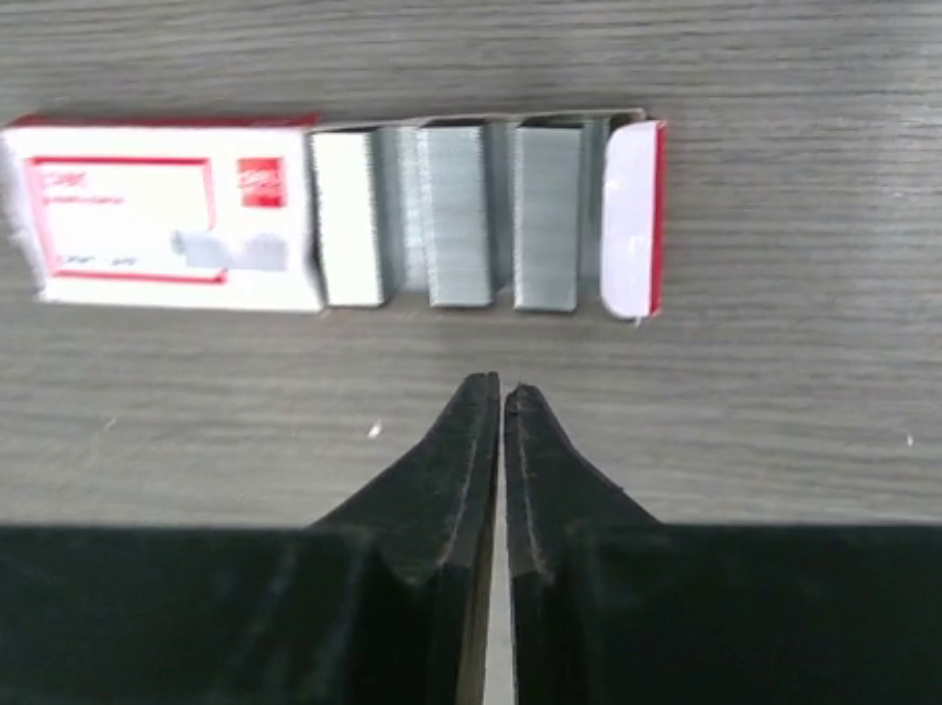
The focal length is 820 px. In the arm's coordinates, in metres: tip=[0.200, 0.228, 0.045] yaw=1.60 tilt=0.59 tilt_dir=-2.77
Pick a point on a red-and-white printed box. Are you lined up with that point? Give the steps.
Red-and-white printed box: pixel (185, 214)
Where the gripper would land: (528, 346)
Error right in the image ≈ -0.068 m
Error up in the image ≈ 0.028 m
Image right, in the arm's axes = (cos(yaw), sin(yaw)) = (cos(1.60), sin(1.60)) = (-0.029, 1.000)
Image up, in the arm's axes = (-sin(yaw), cos(yaw)) = (-1.000, -0.029)
Move = error right * image right + error up * image up = -0.068 * (-0.029, 1.000) + 0.028 * (-1.000, -0.029) = (-0.026, -0.069) m
New position = tip + move = (0.200, 0.228) + (-0.026, -0.069) = (0.174, 0.159) m
Distance to move = sqrt((-0.026)^2 + (-0.069)^2) = 0.074 m
Lined up (within 0.02 m)? 0.074 >= 0.02, so no
